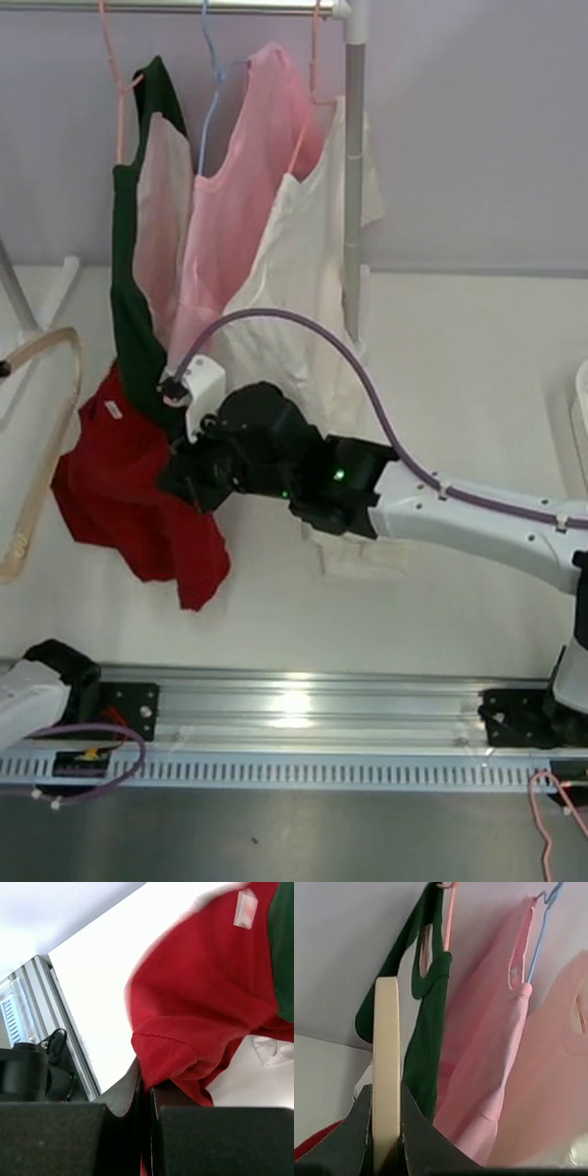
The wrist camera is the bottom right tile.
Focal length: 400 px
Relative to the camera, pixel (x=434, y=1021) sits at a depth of 38.6 cm.
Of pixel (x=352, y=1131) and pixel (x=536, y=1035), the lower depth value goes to pixel (x=352, y=1131).
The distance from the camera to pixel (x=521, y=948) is 51.3 cm.
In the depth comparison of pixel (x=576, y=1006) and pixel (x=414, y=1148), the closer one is pixel (x=414, y=1148).
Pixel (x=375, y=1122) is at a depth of 9.9 cm.
